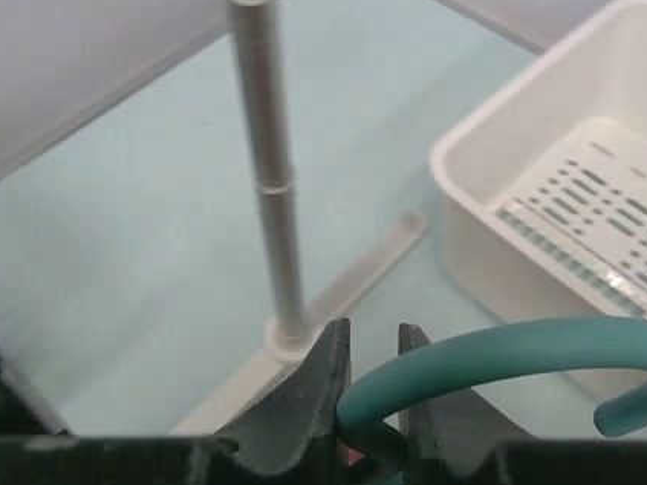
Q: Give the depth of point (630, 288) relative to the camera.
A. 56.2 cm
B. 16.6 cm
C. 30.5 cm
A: A
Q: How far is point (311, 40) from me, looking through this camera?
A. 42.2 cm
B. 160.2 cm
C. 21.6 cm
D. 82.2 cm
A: D
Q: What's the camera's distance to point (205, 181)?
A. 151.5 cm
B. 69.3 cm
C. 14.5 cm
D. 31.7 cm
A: B
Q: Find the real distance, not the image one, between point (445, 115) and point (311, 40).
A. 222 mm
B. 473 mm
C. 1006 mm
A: A
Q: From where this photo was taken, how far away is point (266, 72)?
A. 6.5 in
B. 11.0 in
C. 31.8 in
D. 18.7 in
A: B
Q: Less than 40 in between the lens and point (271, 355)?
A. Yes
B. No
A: A
